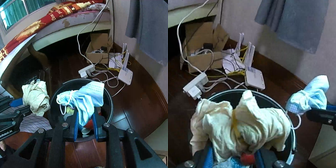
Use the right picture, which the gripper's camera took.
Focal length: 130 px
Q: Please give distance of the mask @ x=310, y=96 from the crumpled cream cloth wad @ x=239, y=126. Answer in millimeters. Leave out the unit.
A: 107
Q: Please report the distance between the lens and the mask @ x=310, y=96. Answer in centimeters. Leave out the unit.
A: 15.3
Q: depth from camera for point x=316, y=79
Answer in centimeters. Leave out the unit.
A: 16.5
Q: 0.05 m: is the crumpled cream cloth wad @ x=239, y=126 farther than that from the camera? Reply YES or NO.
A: YES
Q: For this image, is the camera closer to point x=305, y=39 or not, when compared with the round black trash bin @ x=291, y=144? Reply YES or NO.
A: NO
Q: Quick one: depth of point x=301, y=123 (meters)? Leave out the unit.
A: 0.609
